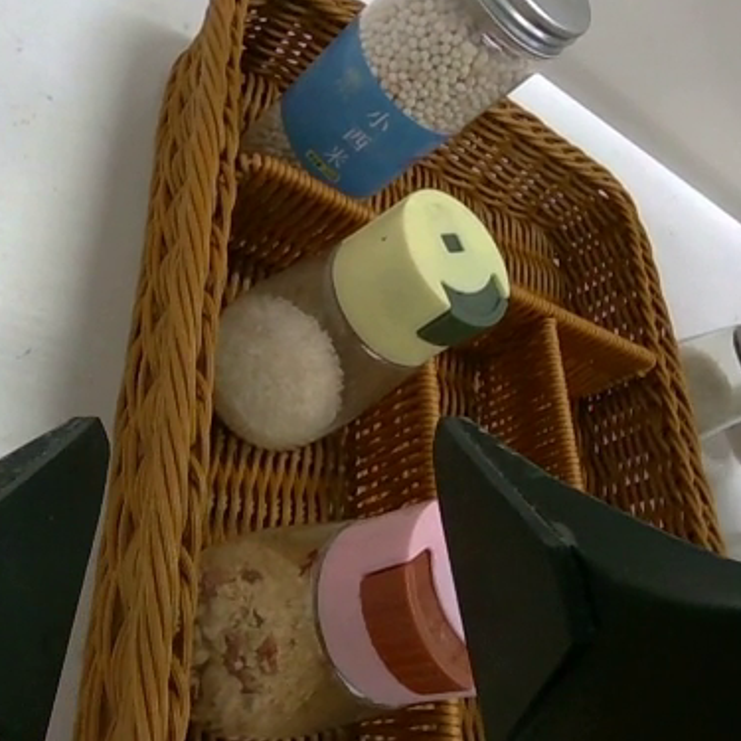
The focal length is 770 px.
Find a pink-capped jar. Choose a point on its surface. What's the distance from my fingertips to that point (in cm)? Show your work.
Where the fingertips would meet: at (267, 434), depth ≈ 14.9 cm
Pink-capped jar: at (330, 625), depth ≈ 18.6 cm
Forward = object depth - fingertip depth = 18.6 - 14.9 = 3.7 cm
Right of the fingertips ≈ 1.4 cm
Down from the fingertips ≈ 5.0 cm
Distance = sqrt(forward^2 + right^2 + down^2) = sqrt(3.7^2 + 1.4^2 + 5.0^2) = 6.4 cm
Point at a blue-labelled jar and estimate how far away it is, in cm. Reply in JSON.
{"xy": [489, 2], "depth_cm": 24.4}
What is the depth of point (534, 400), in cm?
35.5
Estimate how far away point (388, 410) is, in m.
0.308
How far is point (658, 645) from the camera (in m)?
0.058
